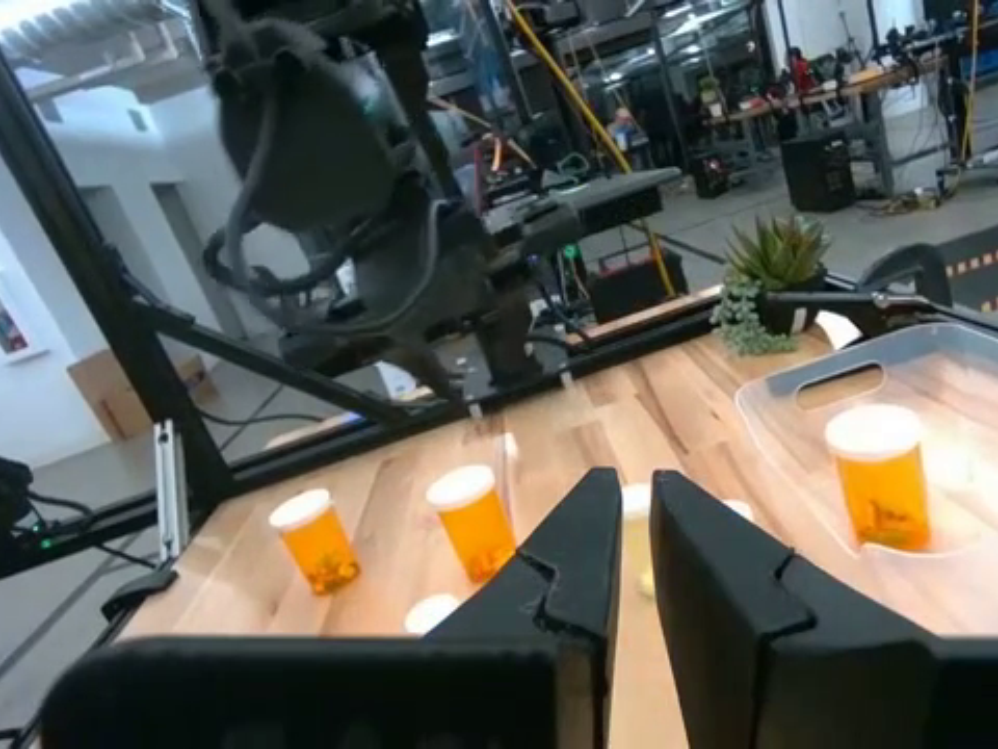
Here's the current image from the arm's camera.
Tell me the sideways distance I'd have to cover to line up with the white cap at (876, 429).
right: 0.143 m

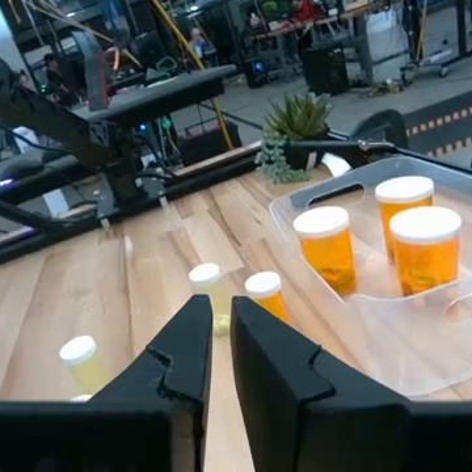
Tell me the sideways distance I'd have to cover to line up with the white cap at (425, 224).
right: 0.162 m

